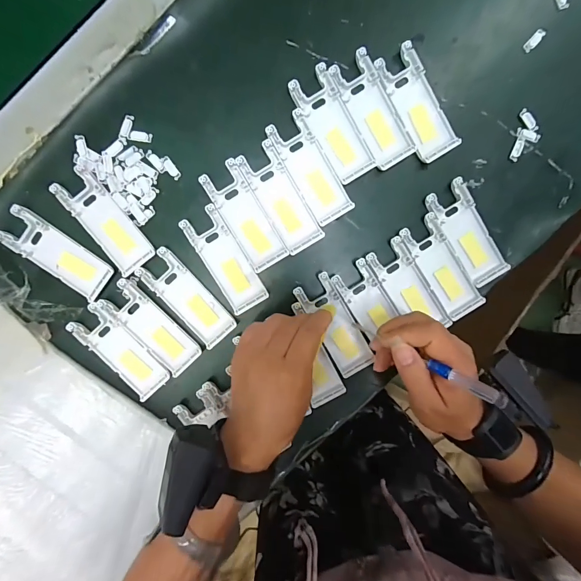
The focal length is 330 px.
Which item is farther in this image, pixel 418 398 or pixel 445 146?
pixel 445 146

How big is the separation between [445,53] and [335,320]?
0.28m

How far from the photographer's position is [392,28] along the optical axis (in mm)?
314

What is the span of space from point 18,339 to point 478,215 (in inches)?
18.31

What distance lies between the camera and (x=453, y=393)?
26.4cm

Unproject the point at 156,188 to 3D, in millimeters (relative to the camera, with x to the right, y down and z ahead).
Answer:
(-130, -99, 324)

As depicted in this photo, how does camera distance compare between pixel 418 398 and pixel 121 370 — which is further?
pixel 121 370

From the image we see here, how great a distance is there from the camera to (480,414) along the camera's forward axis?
286 mm

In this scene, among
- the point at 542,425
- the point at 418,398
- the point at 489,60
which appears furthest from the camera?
the point at 489,60

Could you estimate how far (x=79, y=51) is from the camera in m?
0.30

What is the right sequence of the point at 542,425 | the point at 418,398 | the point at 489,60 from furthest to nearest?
the point at 489,60 → the point at 542,425 → the point at 418,398

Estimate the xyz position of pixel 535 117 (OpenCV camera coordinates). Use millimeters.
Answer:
(241, -171, 329)

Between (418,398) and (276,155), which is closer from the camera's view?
(418,398)

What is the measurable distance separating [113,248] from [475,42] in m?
0.40

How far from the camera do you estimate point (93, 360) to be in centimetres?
33.2

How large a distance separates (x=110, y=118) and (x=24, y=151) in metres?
0.09

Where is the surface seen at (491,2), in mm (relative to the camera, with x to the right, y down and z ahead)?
(190, -273, 316)

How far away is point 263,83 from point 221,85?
4.0 centimetres

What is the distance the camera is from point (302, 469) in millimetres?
656

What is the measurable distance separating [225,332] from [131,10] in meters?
0.30

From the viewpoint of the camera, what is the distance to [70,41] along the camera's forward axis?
0.30m

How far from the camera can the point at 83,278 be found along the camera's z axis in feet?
1.07

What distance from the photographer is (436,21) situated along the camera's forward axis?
0.32m
